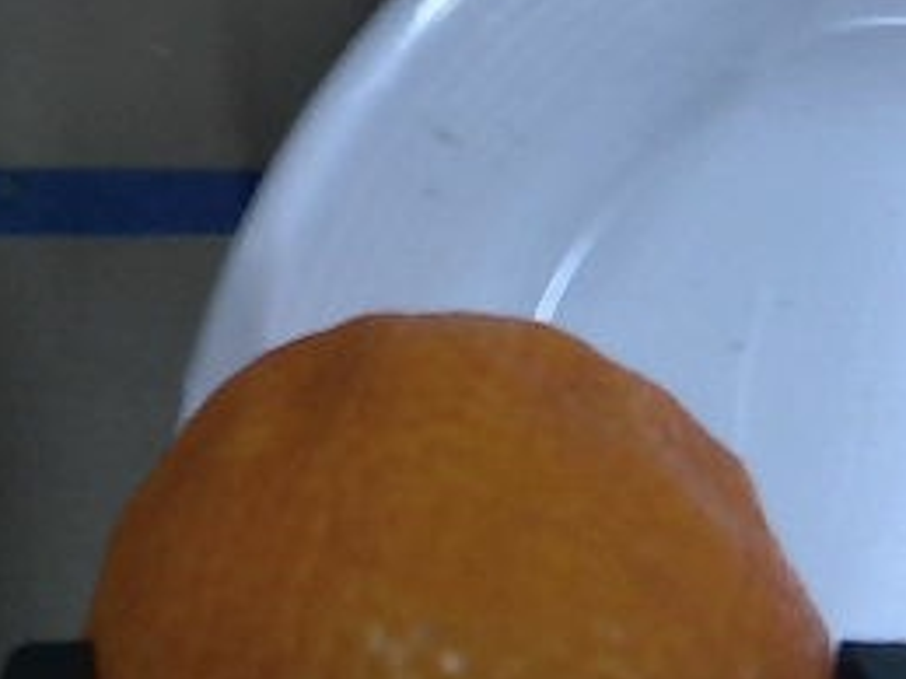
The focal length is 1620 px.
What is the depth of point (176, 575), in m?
0.149
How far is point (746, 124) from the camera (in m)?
0.244
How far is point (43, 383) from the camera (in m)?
0.239
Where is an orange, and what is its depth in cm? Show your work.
Position in the image: (463, 649)
Endpoints: (96, 644), (827, 644)
Size in the image = 827 − 96 = 731 px
Physical size ≈ 6.7 cm
Distance from the camera = focal length × physical size ÷ size in the image = 1620 × 6.7 ÷ 731 = 14.8 cm
